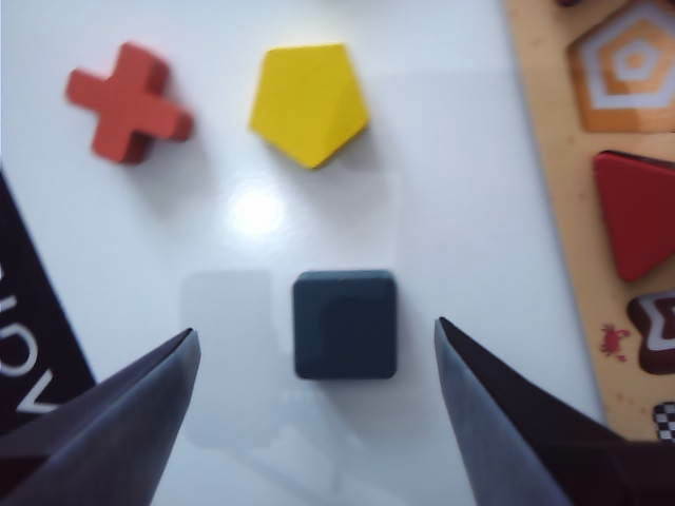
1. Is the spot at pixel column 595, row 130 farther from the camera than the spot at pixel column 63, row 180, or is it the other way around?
the spot at pixel column 63, row 180
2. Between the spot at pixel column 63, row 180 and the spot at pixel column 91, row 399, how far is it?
approximately 3.9 inches
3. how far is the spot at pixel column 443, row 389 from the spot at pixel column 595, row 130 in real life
approximately 3.3 inches
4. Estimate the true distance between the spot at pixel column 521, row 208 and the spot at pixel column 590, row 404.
approximately 2.6 inches
